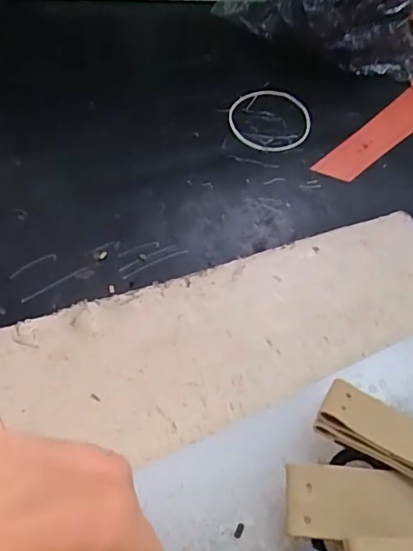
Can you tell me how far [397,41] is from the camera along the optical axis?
454mm

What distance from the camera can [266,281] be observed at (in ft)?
1.004

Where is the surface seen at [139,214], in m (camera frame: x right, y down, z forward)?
(-0.048, -0.044, 0.369)

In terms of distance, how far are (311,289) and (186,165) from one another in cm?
15.5

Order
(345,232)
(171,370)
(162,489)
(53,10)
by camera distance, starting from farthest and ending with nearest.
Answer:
1. (53,10)
2. (345,232)
3. (171,370)
4. (162,489)

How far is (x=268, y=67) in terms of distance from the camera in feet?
1.538

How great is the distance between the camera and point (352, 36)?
44.7 centimetres

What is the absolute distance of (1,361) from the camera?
0.881 feet

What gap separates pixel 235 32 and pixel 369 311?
328mm

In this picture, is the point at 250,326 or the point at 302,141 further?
the point at 302,141

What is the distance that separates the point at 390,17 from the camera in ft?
1.447

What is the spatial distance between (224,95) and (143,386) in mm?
292

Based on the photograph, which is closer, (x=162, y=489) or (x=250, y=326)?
(x=162, y=489)

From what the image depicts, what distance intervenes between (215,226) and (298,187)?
0.247ft

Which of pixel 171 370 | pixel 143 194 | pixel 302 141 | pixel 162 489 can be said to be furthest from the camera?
pixel 302 141

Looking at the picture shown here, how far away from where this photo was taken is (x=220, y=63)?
484mm

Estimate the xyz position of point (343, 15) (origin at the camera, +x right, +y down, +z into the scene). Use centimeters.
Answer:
(11.7, -22.1, 43.9)

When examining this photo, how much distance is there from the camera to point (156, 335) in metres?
0.280

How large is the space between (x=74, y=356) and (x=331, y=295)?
14.9 centimetres

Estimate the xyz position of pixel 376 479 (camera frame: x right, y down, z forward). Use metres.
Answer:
(0.067, 0.081, 0.208)

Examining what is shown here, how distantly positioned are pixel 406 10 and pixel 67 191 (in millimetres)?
332

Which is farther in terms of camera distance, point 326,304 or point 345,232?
point 345,232

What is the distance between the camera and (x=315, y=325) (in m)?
0.288
